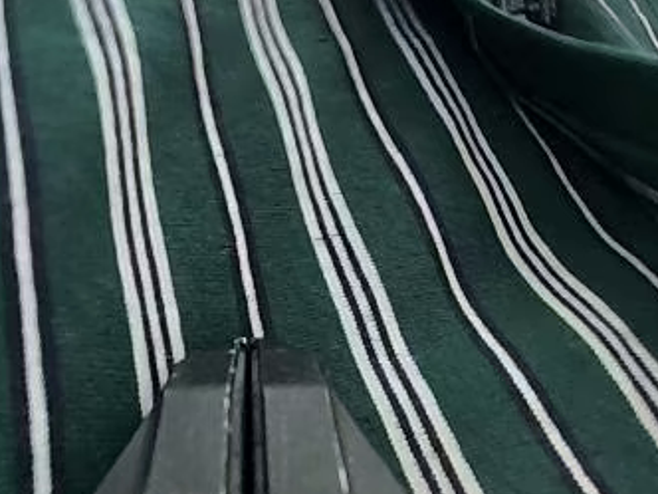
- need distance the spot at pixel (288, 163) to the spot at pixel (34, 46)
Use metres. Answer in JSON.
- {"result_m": 0.062}
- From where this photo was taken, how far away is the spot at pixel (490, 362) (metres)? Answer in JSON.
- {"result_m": 0.116}
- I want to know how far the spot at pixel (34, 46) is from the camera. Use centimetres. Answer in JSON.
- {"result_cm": 13.4}
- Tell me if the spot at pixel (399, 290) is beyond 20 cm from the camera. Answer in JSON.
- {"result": false}
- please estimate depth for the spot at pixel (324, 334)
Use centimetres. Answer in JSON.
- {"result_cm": 11.0}
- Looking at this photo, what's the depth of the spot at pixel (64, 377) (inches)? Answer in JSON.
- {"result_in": 3.5}
